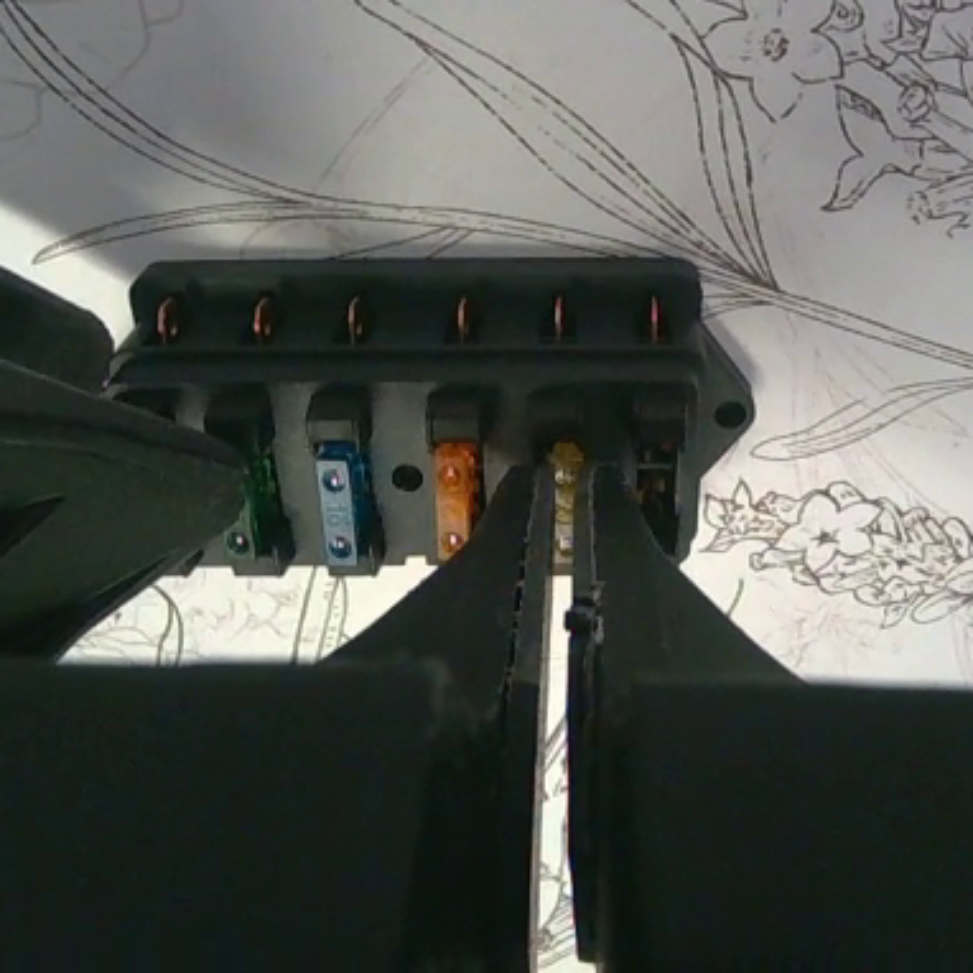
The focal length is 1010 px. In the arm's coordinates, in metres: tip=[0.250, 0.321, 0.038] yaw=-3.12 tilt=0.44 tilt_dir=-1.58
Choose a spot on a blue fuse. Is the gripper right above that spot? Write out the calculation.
Blue fuse: at (342, 464)
Spot straight below the gripper: (537, 445)
Gap right in the image ~ -0.031 m
Gap up in the image ~ -0.002 m
Image right, in the arm's axes = (cos(yaw), sin(yaw)) = (cos(-3.12), sin(-3.12)) = (-1.000, -0.022)
Image up, in the arm's axes = (-sin(yaw), cos(yaw)) = (0.022, -1.000)
Move = gap right * image right + gap up * image up = -0.031 * (-1.000, -0.022) + (-0.002) * (0.022, -1.000) = (0.031, 0.003) m
Target = tip + move = (0.250, 0.321) + (0.031, 0.003) = (0.281, 0.324) m
Length of the move = sqrt(0.031**2 + 0.003**2) = 0.031 m
Lined up (within 0.02 m)? 0.031 >= 0.02, so no
